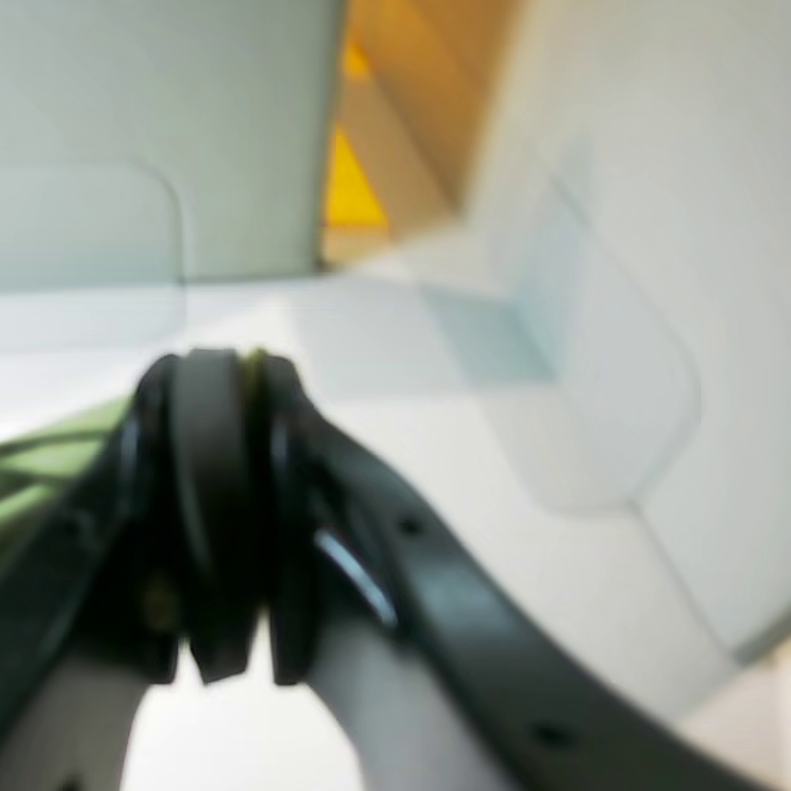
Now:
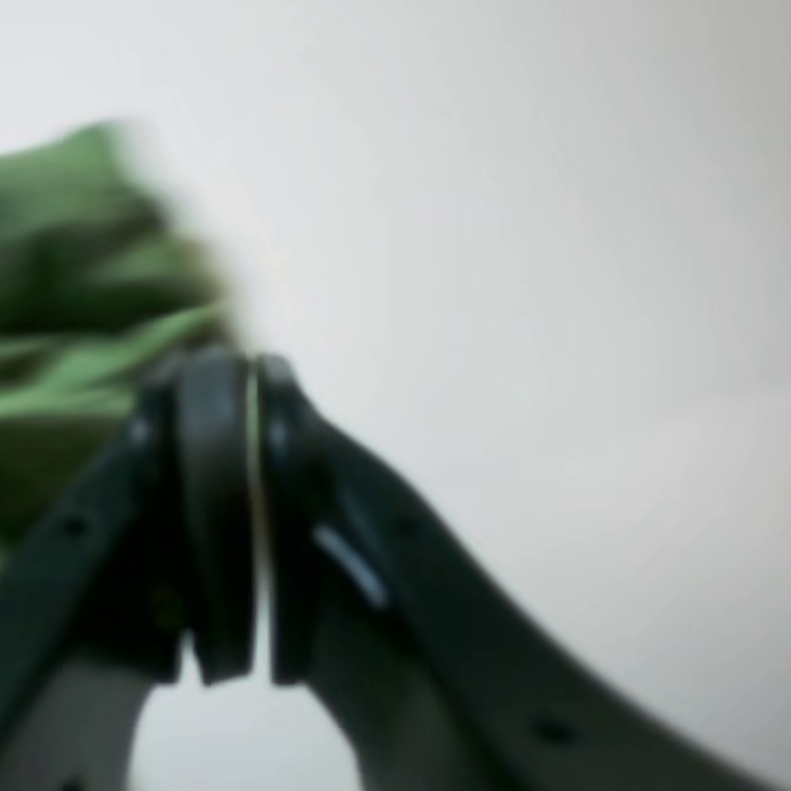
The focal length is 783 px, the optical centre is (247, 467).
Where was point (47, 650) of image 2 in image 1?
on the gripper
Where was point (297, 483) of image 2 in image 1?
on the gripper
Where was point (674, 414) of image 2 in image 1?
out of view
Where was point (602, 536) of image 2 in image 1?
out of view
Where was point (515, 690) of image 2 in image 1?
on the gripper
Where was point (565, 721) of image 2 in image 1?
on the gripper
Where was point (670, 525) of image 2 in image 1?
out of view
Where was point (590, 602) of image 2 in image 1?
out of view
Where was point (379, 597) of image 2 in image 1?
on the gripper
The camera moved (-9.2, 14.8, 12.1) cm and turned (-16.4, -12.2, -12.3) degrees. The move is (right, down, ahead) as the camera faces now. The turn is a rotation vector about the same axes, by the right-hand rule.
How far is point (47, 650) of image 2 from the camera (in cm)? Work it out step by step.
In image 1: it moves with the camera, so can't triangulate
Depth ≈ 6.7 cm
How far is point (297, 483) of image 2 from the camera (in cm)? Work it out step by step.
In image 1: it moves with the camera, so can't triangulate
Depth ≈ 9.5 cm
